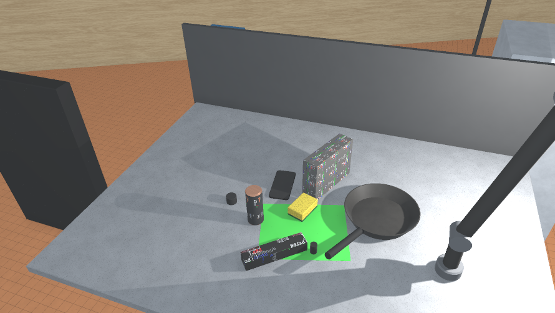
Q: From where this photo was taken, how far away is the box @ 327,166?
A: 1.34 m.
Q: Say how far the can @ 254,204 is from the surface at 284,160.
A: The distance is about 0.37 m.
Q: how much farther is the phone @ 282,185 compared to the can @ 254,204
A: Around 0.20 m deeper.
